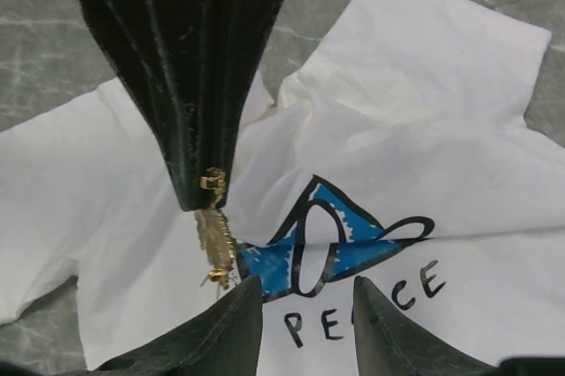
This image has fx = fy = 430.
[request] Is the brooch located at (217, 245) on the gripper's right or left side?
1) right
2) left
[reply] 2) left
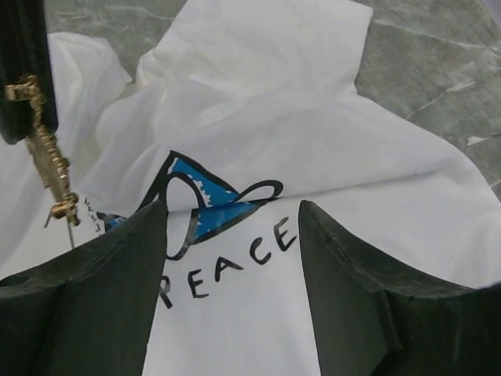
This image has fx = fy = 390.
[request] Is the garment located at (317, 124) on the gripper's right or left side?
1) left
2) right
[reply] 2) right
